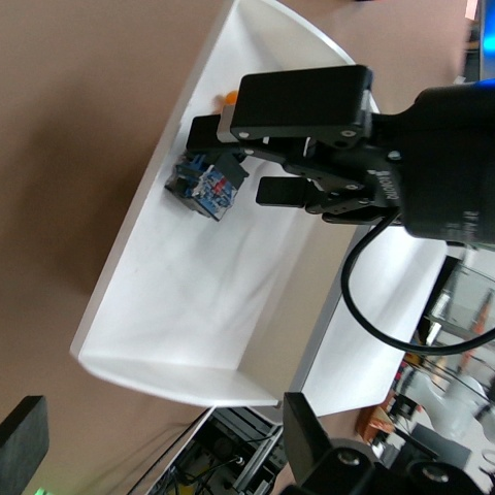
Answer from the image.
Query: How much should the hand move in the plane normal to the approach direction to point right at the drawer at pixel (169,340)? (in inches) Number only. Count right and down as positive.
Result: (-0.4, 1.1)
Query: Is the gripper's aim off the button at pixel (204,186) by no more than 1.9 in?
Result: No
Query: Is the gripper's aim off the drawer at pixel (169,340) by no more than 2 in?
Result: Yes
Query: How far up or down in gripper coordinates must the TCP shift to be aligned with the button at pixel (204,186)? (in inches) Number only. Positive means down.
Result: -3.9
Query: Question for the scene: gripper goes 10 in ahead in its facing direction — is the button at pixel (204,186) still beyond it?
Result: No
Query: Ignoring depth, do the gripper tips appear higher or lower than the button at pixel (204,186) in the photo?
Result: Lower
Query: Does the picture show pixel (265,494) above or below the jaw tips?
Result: Below
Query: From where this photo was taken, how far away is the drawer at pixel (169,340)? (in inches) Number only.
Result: 13.4
